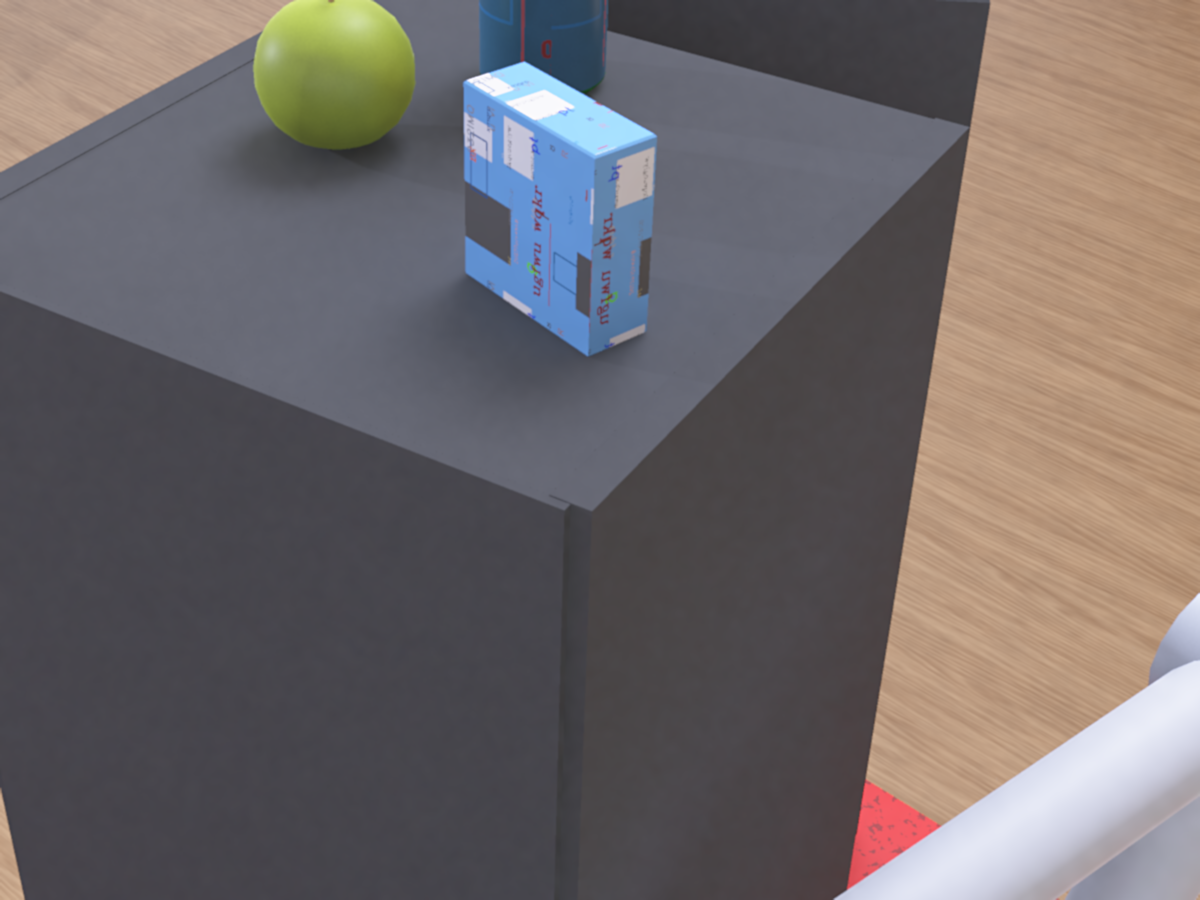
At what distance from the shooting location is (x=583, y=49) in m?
0.78

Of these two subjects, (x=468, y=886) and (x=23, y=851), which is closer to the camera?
(x=468, y=886)

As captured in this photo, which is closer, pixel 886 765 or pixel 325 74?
pixel 325 74

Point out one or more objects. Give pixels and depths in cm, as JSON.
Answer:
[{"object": "box", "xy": [558, 205], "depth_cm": 61.7}]

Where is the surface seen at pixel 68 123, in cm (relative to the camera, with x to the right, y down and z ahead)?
(-91.9, -56.4, 330.5)

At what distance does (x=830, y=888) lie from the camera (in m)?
1.02

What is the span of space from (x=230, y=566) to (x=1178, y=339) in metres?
2.41

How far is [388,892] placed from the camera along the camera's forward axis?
723 millimetres

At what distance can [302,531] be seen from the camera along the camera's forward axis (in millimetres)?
639

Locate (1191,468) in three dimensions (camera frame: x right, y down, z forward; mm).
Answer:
(801, 25, 2588)

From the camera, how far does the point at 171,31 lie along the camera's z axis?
11.897 ft

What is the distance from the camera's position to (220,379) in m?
0.62

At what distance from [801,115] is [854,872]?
0.58 meters

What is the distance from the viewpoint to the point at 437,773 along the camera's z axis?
66.8 centimetres

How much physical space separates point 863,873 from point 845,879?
0.538 ft

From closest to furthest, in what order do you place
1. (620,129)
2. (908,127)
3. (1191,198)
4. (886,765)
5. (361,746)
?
(620,129)
(361,746)
(908,127)
(886,765)
(1191,198)

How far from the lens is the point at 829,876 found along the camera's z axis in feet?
3.30

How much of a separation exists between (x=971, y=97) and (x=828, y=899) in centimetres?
42.6
